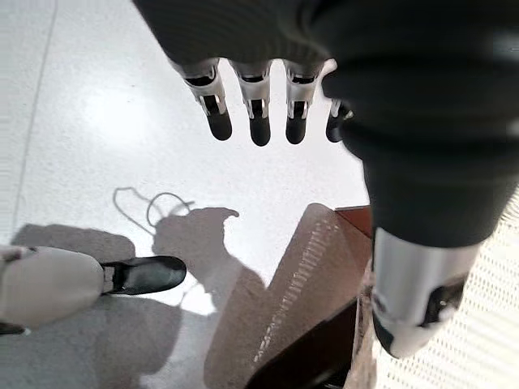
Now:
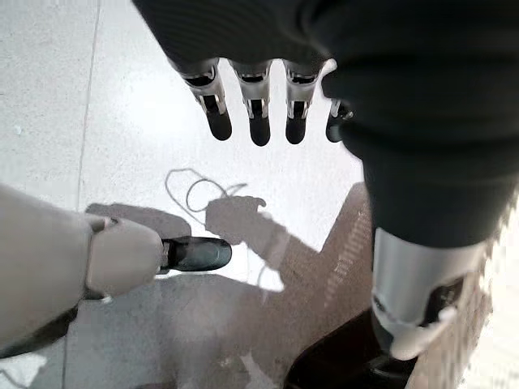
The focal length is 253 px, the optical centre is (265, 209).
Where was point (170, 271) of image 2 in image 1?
[117, 295]
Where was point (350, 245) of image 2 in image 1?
[305, 263]
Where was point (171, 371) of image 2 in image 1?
out of view
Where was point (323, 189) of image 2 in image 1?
[279, 208]
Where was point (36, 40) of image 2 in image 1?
out of view
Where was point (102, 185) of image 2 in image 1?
[43, 203]
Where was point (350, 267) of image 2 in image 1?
[304, 284]
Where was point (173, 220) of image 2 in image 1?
[122, 239]
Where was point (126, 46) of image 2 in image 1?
[80, 60]
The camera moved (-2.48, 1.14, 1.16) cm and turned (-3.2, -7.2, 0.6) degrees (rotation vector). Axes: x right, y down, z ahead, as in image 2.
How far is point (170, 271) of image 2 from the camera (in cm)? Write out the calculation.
Same point in image 1: (117, 295)
Lens distortion: small
Without the rotation = (117, 295) rotated by (3.2, 7.2, -0.6) degrees = (160, 276)
Disparity in x = 160 - 170 = -10 px
Pixels from centre = 160 - 265 = -105 px
Depth = (focal length · move right - pixels from centre · move ahead) / disparity = (253 · (-2.48) - (-105) · 1.16) / (-10) = (-627.44 - (-121.8)) / (-10) = -505.64 / (-10) = 50.6 cm
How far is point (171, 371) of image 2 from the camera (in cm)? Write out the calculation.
Same point in image 1: out of view, so can't triangulate
Estimated depth ≈ 47.7 cm
